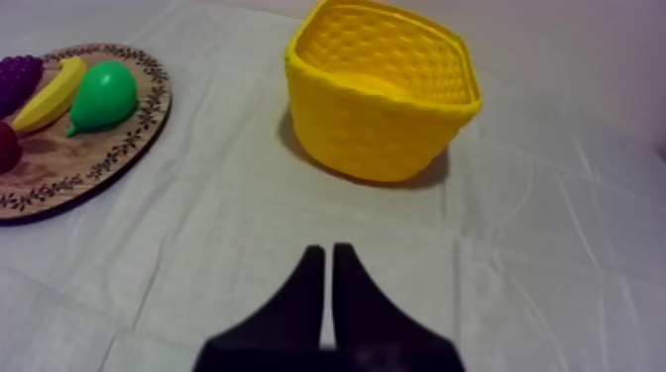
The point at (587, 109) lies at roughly 63.1 cm from the camera.
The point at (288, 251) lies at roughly 30.7 cm from the camera.
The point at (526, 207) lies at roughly 40.6 cm from the camera.
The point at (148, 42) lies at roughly 47.5 cm from the camera.
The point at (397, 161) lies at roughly 35.0 cm from the camera.
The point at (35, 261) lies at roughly 23.8 cm from the camera.
